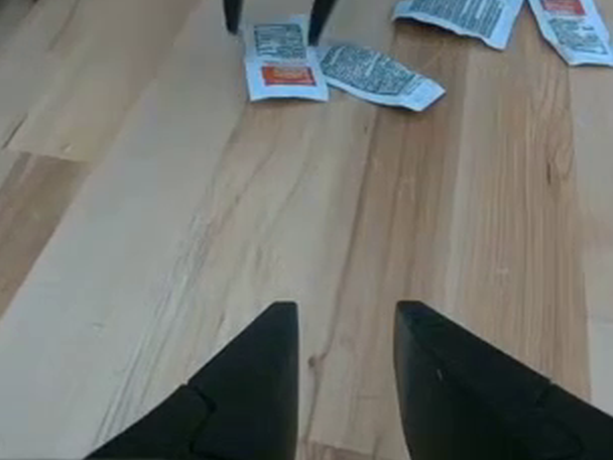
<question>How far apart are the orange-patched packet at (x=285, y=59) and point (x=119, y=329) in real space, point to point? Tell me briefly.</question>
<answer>Estimated: 5.8 in.</answer>
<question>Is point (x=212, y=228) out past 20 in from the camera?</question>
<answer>No</answer>
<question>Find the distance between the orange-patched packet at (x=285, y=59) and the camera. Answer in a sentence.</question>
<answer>I'd estimate 11.4 in.</answer>
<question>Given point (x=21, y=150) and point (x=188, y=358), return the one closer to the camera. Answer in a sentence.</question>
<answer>Point (x=188, y=358) is the nearer one.</answer>
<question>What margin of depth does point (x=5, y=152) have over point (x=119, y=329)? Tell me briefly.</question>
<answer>Something like 1.9 in.</answer>
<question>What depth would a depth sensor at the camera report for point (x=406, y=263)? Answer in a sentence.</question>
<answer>I'd estimate 8.6 in.</answer>
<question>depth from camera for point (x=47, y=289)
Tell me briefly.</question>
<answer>Roughly 8.2 in.</answer>
